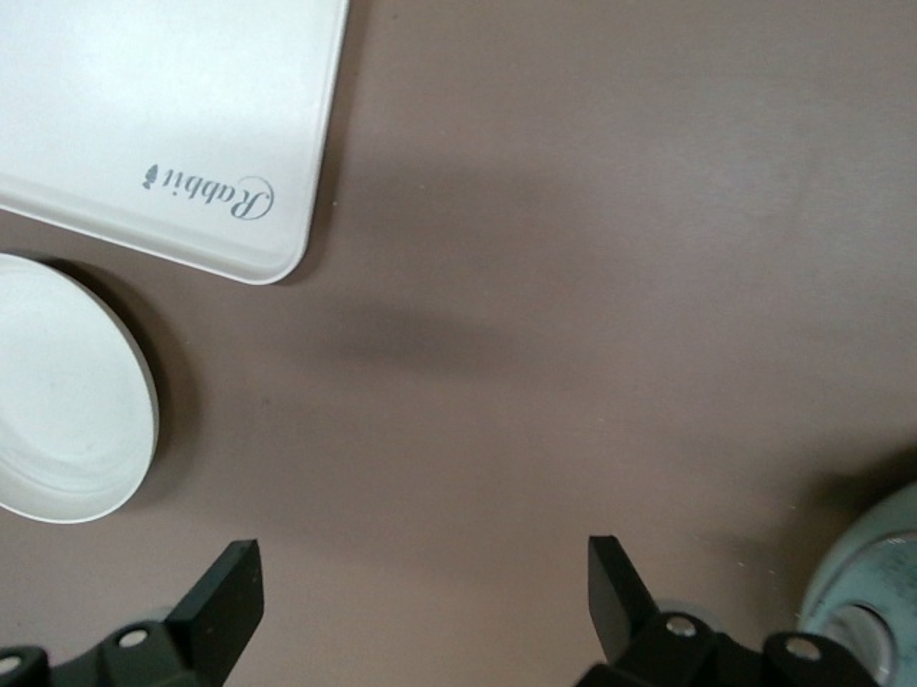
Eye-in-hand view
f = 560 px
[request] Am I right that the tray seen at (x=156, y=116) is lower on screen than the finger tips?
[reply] No.
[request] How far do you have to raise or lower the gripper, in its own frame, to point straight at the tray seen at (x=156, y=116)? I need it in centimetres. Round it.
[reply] 18 cm up.
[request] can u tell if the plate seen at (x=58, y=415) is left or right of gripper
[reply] Left.
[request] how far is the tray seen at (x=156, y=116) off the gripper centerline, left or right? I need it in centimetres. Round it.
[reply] 17 cm to the left.
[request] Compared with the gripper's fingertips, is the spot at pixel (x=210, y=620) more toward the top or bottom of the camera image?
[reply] Bottom.
